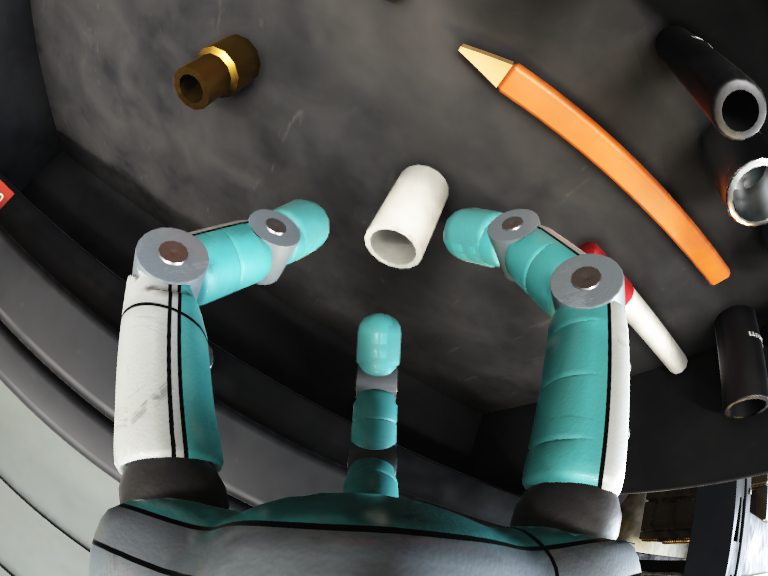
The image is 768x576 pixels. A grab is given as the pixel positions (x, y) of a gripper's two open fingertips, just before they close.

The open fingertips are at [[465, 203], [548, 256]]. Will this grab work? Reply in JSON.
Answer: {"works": false, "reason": "finger_hits_object"}

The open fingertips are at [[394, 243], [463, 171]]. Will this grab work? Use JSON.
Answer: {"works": true}

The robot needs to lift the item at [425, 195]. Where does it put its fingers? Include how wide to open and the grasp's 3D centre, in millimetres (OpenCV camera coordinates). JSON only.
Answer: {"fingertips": [[369, 182], [458, 227]], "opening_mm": 49, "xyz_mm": [15, -41, 175]}

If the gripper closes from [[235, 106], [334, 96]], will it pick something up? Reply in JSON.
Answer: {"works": false, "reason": "slips"}

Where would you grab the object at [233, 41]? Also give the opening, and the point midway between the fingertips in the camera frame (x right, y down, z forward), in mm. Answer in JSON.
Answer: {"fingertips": [[206, 24], [253, 105]], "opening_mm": 52, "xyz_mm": [-77, -112, 150]}

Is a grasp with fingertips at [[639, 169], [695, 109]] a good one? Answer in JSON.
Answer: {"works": false, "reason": "finger_hits_object"}

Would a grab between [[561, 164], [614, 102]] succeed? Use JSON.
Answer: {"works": true}

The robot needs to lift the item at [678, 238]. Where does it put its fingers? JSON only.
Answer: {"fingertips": [[599, 194], [657, 144]]}

